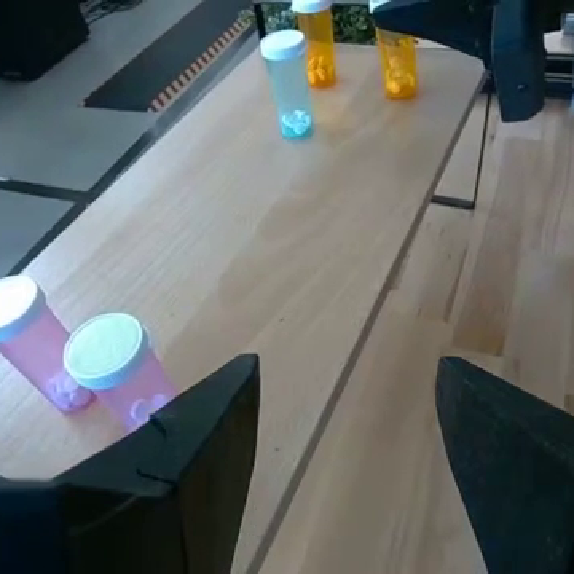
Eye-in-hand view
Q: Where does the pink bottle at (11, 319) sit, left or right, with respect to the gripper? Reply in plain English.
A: The pink bottle at (11, 319) lies to the gripper's left.
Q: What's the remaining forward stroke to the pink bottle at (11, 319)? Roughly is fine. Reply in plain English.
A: In the pointing direction, the distance still to close between the jaws and the pink bottle at (11, 319) is 7 cm.
